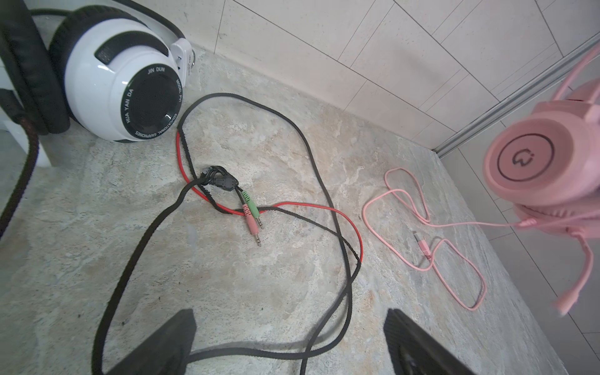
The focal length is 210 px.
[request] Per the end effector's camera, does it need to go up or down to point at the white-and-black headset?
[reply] Up.
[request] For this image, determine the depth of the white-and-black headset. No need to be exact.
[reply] Around 0.15 meters.
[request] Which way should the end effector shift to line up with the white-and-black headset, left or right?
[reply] Left.
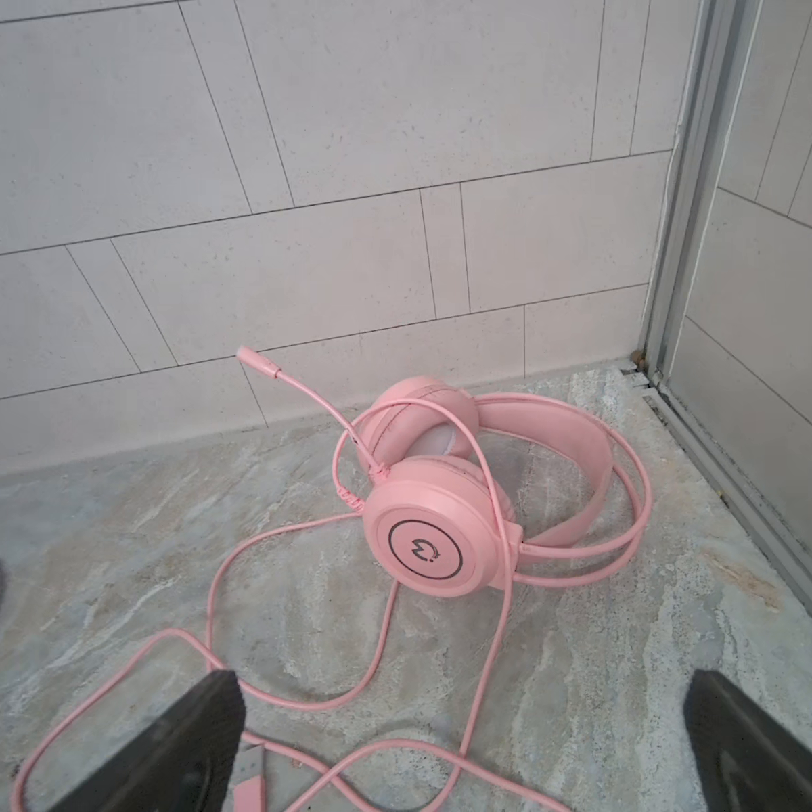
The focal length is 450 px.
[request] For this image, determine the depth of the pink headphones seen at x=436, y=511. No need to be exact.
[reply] Around 0.28 meters.
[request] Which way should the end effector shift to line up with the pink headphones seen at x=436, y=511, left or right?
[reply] Left.
